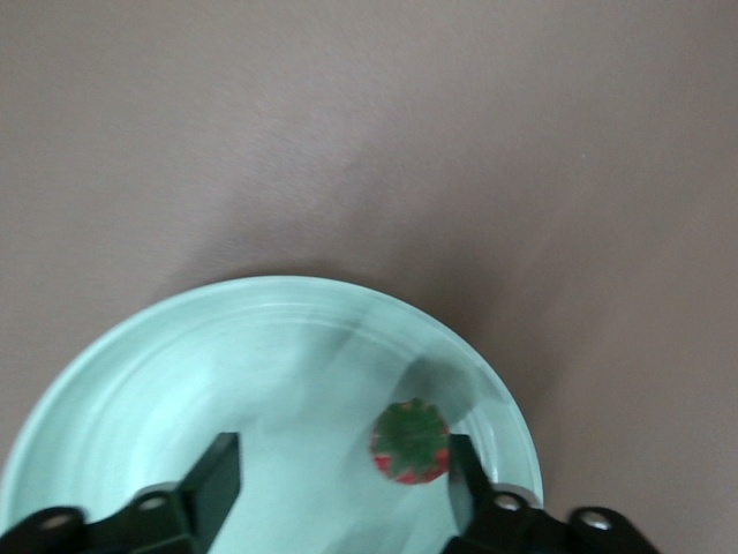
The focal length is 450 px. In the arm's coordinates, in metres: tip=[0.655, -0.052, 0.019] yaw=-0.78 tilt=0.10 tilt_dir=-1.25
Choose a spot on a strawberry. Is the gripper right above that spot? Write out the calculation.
Strawberry: at (408, 447)
Going straight down, the gripper lands at: (343, 428)
Error right in the image ~ 0.025 m
Error up in the image ~ -0.003 m
Image right, in the arm's axes = (cos(yaw), sin(yaw)) = (cos(-0.78), sin(-0.78)) = (0.711, -0.703)
Image up, in the arm's axes = (-sin(yaw), cos(yaw)) = (0.703, 0.711)
Move = error right * image right + error up * image up = 0.025 * (0.711, -0.703) + (-0.003) * (0.703, 0.711) = (0.016, -0.020) m
New position = tip + move = (0.655, -0.052) + (0.016, -0.020) = (0.671, -0.072) m
Length of the move = sqrt(0.016**2 + (-0.020)**2) = 0.026 m
Lined up (within 0.02 m)? 0.026 >= 0.02, so no
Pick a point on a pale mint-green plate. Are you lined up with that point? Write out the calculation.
Pale mint-green plate: at (291, 362)
Going straight down, the gripper lands at: (343, 428)
Error right in the image ~ -0.020 m
Error up in the image ~ 0.028 m
Image right, in the arm's axes = (cos(yaw), sin(yaw)) = (cos(-0.78), sin(-0.78)) = (0.711, -0.703)
Image up, in the arm's axes = (-sin(yaw), cos(yaw)) = (0.703, 0.711)
Move = error right * image right + error up * image up = -0.020 * (0.711, -0.703) + 0.028 * (0.703, 0.711) = (0.005, 0.034) m
New position = tip + move = (0.655, -0.052) + (0.005, 0.034) = (0.660, -0.018) m
Length of the move = sqrt(0.005**2 + 0.034**2) = 0.034 m
Lined up (within 0.02 m)? 0.034 >= 0.02, so no
